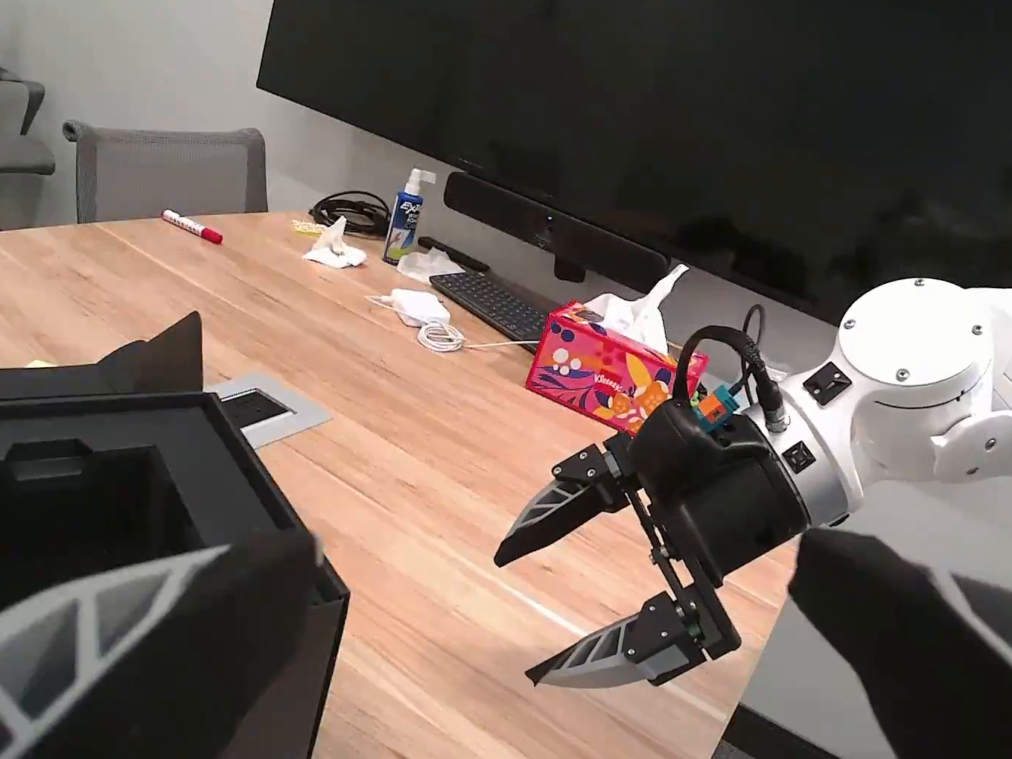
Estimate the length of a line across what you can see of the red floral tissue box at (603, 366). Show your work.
True span ≈ 12.5 cm
Opposite edges: (582, 414), (618, 335)
Span in pixels = √((618 − 582)² + (414 − 335)²) = 87 px
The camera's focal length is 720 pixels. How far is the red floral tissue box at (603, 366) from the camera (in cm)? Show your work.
Distance from the camera = focal length × true span / span in pixels = 720 × 12.5 / 87 = 103.4 cm
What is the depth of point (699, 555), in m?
0.359
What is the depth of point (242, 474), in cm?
43.3
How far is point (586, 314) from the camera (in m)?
1.070
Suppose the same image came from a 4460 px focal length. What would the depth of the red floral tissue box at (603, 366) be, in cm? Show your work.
Distance from the camera = focal length × true span / span in pixels = 4460 × 12.5 / 87 = 640.8 cm
